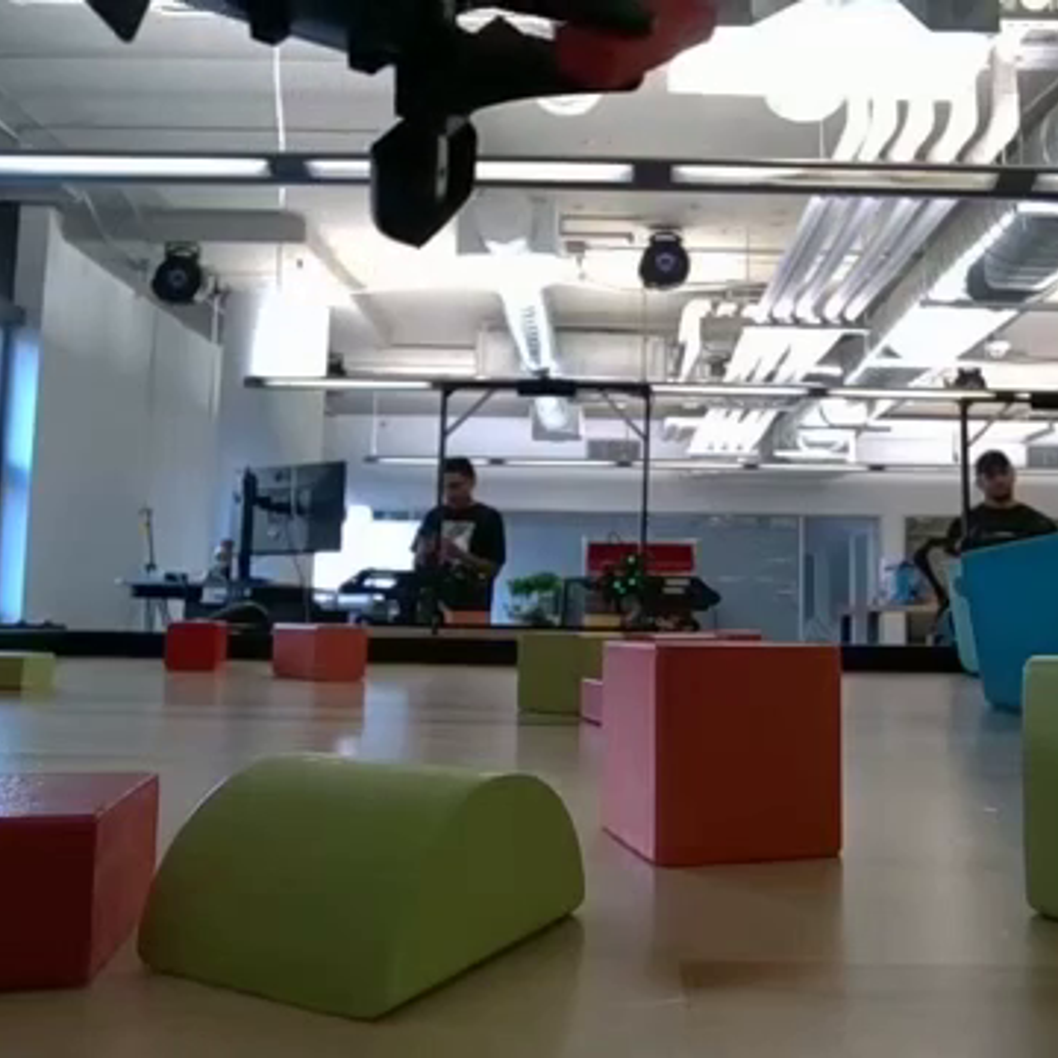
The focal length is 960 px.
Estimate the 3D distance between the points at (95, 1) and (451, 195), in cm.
15.0
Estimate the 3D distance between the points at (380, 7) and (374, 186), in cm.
6.7
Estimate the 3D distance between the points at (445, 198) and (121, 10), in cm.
14.0
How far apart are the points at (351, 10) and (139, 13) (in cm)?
10.4
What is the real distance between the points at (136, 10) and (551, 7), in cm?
17.6
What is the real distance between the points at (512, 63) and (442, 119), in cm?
3.4
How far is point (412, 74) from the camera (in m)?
0.364
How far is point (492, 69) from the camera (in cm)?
35.0
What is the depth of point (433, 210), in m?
0.418
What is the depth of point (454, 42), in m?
0.373
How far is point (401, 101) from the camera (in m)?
0.369
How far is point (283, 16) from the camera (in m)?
0.360
